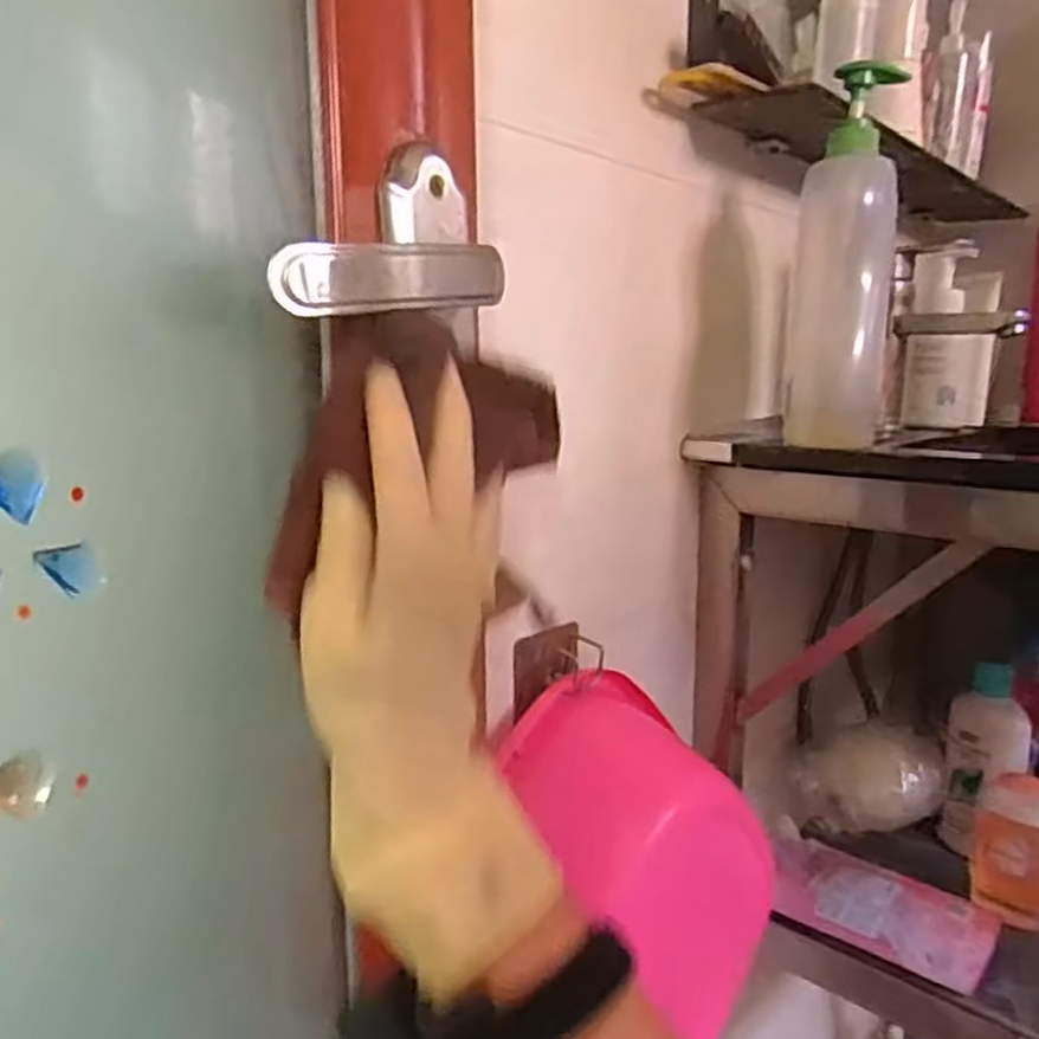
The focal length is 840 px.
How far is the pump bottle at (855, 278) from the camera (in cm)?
61.6
